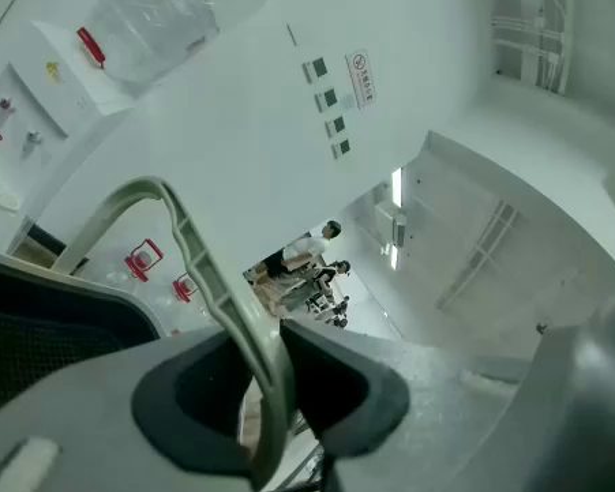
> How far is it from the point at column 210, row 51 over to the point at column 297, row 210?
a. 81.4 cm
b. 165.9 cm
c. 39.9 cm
a.
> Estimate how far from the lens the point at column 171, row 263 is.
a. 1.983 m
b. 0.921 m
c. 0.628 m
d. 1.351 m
b.
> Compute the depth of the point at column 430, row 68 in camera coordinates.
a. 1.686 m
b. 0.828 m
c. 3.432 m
b.
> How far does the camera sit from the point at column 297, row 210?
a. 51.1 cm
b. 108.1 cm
b.
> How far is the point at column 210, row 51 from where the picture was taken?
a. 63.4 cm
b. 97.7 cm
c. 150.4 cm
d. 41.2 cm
d.
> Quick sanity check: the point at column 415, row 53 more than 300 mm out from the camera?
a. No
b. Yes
b.
